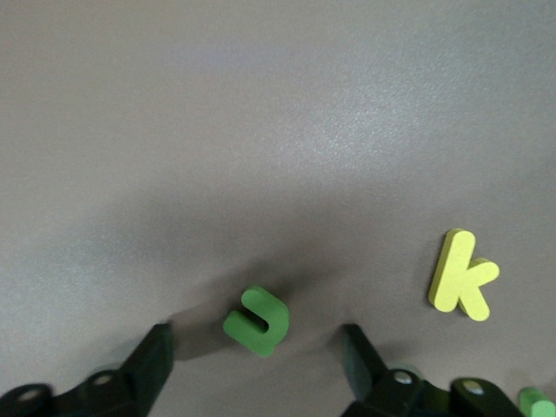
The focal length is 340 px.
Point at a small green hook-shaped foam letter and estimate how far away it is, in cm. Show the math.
Location: (259, 339)
Edges: (243, 344), (275, 297)
Apparent size = √((275 − 243)² + (344 − 297)²) = 57 px
Actual size ≈ 2.5 cm
Distance from the camera = focal length × actual size ÷ apparent size = 340 × 2.5 ÷ 57 = 14.9 cm
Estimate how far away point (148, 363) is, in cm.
12.5
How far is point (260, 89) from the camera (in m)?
0.139
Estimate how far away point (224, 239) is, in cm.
14.6
